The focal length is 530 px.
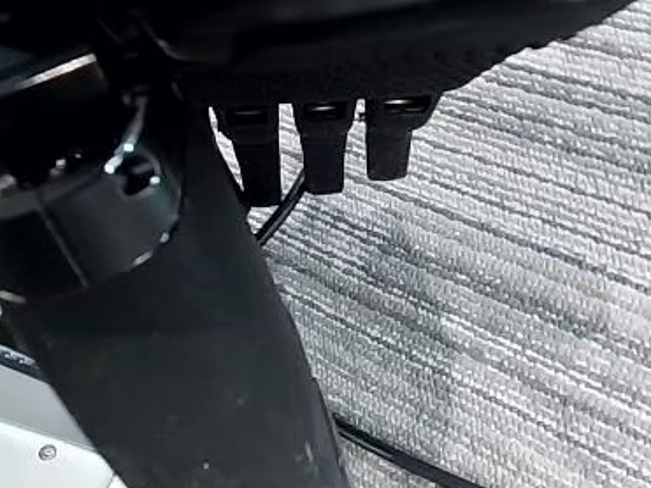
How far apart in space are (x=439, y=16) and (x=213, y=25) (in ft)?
0.076

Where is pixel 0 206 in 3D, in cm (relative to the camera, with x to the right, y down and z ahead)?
(-3.7, -0.4, 5.6)

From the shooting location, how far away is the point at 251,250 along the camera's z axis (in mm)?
79

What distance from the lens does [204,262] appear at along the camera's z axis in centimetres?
7.1

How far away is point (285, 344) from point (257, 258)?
0.63 inches

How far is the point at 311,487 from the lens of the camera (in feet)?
0.330

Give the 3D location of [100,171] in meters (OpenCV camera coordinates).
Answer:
(-0.026, -0.008, 0.059)

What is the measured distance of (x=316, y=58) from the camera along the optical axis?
6.2cm

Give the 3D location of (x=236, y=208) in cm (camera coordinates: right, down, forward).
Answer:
(-1.3, -0.5, 7.7)

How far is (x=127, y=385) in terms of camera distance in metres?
0.070

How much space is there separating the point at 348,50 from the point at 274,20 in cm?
1.0

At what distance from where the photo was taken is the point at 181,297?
0.228 ft

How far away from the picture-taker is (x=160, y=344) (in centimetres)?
7.0

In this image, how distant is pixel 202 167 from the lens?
7.1 centimetres

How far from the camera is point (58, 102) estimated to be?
5.8 centimetres

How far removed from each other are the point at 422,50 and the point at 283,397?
0.057 metres

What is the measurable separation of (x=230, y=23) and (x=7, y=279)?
0.040 meters
